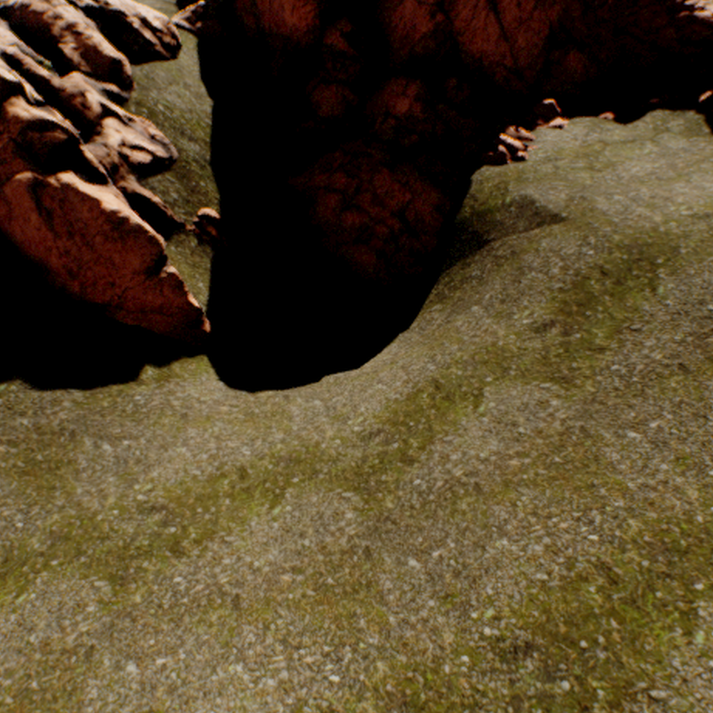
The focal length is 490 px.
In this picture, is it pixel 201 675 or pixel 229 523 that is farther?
pixel 229 523

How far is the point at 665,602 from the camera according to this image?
15.2ft

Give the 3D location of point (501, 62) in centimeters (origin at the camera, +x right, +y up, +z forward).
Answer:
(317, 640, 1128)

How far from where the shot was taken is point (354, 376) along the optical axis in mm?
8439

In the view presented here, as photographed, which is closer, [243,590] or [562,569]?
[562,569]

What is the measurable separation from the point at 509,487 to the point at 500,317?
3.00 meters

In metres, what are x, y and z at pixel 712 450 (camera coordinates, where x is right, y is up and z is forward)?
(3.94, -1.06, 5.53)

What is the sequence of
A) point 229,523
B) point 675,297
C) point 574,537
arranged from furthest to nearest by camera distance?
point 675,297 > point 229,523 > point 574,537

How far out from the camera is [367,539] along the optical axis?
5.76 meters

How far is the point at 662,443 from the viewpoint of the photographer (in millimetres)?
5749

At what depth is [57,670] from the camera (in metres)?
4.84

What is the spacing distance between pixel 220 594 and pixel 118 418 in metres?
3.45

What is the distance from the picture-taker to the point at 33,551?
6049 millimetres

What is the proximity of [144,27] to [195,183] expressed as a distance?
3997 millimetres

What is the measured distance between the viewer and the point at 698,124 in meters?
10.1

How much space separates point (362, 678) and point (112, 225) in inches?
291

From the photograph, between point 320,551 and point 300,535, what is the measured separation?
33 cm

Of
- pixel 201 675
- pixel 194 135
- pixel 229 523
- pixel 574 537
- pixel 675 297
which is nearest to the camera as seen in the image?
pixel 201 675

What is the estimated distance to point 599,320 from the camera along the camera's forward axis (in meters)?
7.09

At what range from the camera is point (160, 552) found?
5847 millimetres

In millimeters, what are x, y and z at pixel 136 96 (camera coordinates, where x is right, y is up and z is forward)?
(-4607, 5402, 10543)

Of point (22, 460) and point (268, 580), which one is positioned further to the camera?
point (22, 460)

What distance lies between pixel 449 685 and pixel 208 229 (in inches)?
343
